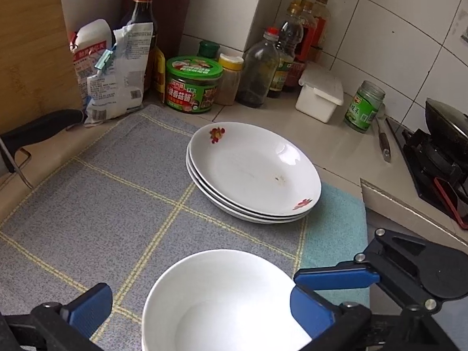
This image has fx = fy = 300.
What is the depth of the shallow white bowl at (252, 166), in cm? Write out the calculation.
Actual size ≈ 17.9 cm
Edges: (191, 138), (318, 198)
Size in the image = √((318 − 191)² + (198 − 138)²) = 140 px
Depth = focal length × actual size ÷ size in the image = 300 × 17.9 ÷ 140 = 38.4 cm
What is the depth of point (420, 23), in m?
0.59
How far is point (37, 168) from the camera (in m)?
0.34
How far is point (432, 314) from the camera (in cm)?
11.9
